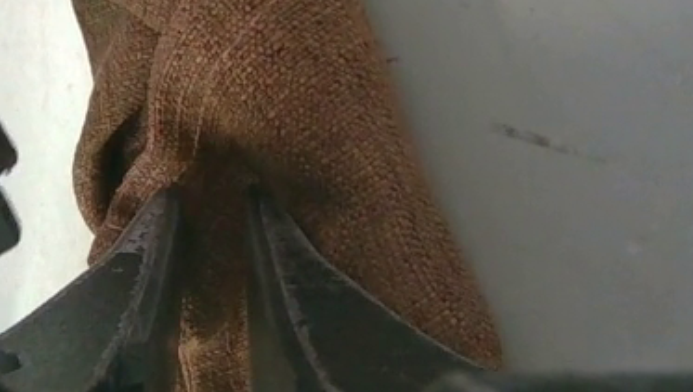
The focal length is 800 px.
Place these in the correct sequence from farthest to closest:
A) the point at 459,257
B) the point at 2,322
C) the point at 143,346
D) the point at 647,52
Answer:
the point at 2,322, the point at 459,257, the point at 647,52, the point at 143,346

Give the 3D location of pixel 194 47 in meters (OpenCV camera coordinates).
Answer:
(-0.023, -0.023, 0.119)

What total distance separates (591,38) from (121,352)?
72 millimetres

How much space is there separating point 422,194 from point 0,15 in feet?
0.609

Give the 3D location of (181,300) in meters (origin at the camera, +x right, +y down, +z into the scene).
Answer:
(-0.027, 0.017, 0.130)

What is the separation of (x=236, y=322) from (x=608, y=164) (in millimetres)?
65

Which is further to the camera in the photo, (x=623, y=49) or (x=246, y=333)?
(x=246, y=333)

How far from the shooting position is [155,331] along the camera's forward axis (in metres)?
0.086

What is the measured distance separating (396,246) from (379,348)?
3.9 centimetres

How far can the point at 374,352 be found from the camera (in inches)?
3.15

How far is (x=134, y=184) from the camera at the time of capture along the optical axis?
138mm

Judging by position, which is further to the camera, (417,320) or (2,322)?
(2,322)

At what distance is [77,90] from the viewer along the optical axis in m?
0.217

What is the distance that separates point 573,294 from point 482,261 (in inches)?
0.60

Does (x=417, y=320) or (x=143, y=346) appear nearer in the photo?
(x=143, y=346)

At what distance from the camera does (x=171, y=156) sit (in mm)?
131

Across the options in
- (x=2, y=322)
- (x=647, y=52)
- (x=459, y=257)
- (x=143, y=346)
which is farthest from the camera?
(x=2, y=322)

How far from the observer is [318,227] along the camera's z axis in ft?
0.397

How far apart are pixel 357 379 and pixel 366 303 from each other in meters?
0.024

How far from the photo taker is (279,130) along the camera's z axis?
11.7 centimetres

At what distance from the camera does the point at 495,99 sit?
0.401 ft

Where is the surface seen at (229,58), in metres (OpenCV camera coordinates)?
(-0.017, -0.020, 0.116)

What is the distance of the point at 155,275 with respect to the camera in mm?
100
